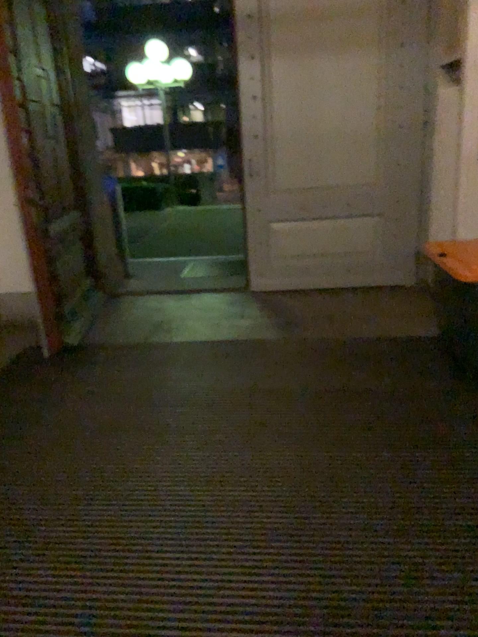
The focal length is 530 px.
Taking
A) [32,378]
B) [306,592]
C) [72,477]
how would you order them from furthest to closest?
[32,378], [72,477], [306,592]

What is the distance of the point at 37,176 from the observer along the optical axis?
3480 millimetres

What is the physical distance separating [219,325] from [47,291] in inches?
52.6

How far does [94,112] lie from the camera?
4816 millimetres

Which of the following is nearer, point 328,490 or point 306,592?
point 306,592

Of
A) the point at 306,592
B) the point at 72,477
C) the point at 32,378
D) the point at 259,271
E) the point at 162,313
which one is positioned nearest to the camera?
the point at 306,592

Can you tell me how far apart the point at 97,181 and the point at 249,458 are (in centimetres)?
317

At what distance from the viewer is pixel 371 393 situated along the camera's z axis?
3.05 metres

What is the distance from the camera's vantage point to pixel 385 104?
4.39 m

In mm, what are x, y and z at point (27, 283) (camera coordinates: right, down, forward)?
(-1794, -237, 4551)

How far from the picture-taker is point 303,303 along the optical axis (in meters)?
4.66

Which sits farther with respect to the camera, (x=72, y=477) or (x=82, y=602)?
(x=72, y=477)

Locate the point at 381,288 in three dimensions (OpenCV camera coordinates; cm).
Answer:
(130, -21, 484)

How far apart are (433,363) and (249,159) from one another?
2.42 metres

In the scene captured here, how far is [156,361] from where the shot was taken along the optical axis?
3.68 m

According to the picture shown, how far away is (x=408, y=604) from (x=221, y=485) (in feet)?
2.96

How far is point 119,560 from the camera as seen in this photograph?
196 centimetres

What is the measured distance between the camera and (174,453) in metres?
2.60

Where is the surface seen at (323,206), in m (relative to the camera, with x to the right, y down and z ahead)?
(0.76, -0.93, 4.72)

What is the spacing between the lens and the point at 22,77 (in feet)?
11.1

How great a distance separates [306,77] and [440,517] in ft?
11.8

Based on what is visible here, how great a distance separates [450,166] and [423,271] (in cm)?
92

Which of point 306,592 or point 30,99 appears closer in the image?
point 306,592
